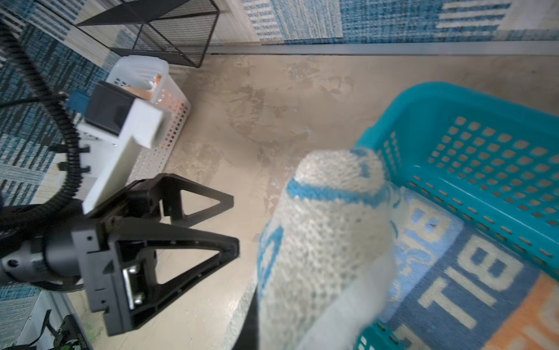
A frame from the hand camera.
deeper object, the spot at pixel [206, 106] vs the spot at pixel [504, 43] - The spot at pixel [206, 106].
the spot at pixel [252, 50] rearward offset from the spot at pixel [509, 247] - 280 mm.
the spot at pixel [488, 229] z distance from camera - 208 mm.
